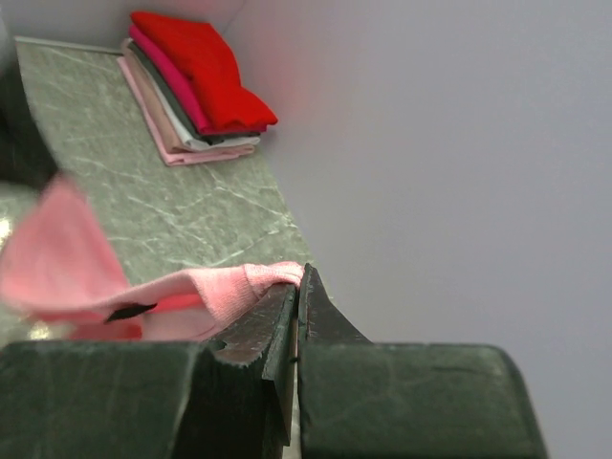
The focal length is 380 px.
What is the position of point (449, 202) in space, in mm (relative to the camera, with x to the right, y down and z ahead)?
(233, -43, 640)

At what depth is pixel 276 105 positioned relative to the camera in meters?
0.841

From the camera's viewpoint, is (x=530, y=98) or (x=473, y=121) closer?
(x=530, y=98)

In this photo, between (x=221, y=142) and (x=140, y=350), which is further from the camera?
(x=221, y=142)

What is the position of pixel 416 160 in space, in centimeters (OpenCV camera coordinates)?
(18.2, -11.9, 66.2)

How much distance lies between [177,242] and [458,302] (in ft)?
1.665

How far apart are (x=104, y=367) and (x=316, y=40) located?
0.806 metres

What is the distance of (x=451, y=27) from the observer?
584 millimetres

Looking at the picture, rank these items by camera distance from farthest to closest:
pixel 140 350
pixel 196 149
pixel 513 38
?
1. pixel 196 149
2. pixel 513 38
3. pixel 140 350

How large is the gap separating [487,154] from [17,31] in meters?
0.825

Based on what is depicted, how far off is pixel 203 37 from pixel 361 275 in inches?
23.41

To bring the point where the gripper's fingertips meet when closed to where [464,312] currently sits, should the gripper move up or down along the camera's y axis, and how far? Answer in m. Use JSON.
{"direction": "down", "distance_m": 0.131}

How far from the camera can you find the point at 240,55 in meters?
0.882

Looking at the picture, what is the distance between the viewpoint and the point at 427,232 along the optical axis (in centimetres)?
67.4

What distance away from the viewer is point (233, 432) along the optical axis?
0.049 metres

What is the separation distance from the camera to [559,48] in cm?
50.5

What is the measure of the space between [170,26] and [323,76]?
313 mm

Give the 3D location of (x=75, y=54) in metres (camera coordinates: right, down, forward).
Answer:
(-0.442, -0.320, 0.690)

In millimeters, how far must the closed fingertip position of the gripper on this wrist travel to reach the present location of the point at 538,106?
540

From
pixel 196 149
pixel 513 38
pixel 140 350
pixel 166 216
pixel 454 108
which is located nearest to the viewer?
pixel 140 350

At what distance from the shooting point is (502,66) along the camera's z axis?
1.810ft

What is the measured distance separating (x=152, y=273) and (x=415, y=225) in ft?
1.513

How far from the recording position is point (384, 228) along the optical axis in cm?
72.8

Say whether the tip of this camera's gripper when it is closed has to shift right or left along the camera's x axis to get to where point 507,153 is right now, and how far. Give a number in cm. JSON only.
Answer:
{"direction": "right", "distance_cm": 30.1}

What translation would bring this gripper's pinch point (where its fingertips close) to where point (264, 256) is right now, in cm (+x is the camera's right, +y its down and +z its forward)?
(-9.4, 4.1, 62.1)

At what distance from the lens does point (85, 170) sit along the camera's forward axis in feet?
2.006

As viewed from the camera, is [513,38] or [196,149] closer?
[513,38]
